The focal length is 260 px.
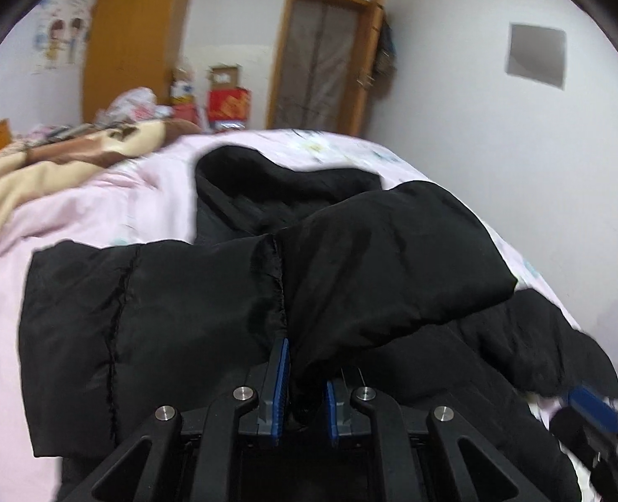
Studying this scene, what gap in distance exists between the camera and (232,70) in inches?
74.89

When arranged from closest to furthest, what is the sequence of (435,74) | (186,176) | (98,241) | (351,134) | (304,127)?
1. (98,241)
2. (186,176)
3. (435,74)
4. (351,134)
5. (304,127)

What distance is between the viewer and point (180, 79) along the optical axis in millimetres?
1758

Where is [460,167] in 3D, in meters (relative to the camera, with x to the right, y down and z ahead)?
(0.919, -0.534, 1.335)

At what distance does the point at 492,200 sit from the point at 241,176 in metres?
1.32

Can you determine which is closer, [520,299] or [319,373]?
[319,373]

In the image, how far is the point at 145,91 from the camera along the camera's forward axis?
4.034 ft

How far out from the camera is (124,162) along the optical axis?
1.963ft

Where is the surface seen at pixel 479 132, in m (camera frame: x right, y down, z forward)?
(0.969, -0.705, 1.131)

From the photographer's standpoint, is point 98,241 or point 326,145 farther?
point 326,145

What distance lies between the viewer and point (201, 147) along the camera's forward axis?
0.77m

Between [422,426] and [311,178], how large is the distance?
0.38 metres

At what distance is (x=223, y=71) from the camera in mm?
1885

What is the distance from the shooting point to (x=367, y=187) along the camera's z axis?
0.37m

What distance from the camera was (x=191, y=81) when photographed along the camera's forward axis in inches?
72.95

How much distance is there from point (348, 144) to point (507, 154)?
2.813 feet

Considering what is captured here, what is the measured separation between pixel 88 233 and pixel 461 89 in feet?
6.14

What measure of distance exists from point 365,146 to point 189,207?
79.1 cm

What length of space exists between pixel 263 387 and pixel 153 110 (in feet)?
6.44

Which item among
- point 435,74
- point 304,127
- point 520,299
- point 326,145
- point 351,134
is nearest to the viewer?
point 520,299

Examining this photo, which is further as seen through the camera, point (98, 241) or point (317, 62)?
point (317, 62)

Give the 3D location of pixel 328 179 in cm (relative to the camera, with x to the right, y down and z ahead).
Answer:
(3.0, -11.1, 39.3)

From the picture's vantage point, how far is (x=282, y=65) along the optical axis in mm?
2169
